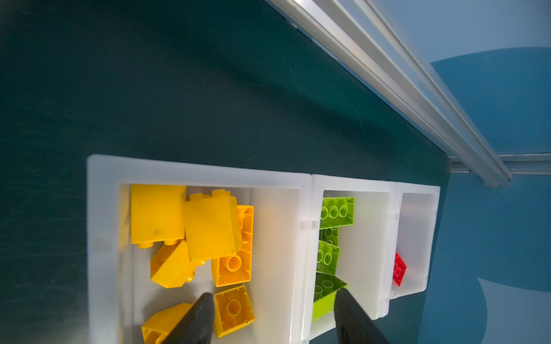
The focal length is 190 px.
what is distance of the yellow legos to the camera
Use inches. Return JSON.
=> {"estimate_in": 5.4}
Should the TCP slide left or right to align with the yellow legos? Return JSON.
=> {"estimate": "left"}
